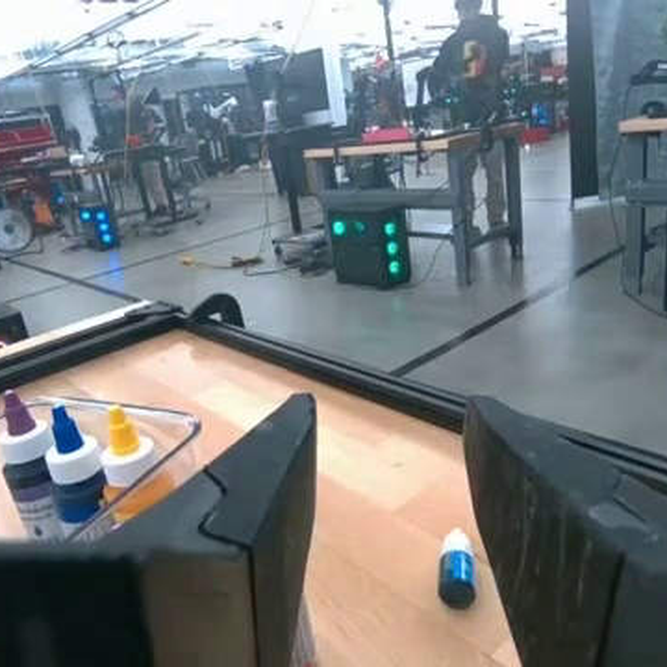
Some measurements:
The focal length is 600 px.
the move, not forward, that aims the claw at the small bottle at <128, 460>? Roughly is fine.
Just 0.11 meters left and 0.11 meters down.
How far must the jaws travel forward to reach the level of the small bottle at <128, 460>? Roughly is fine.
About 0.16 meters, forward only.
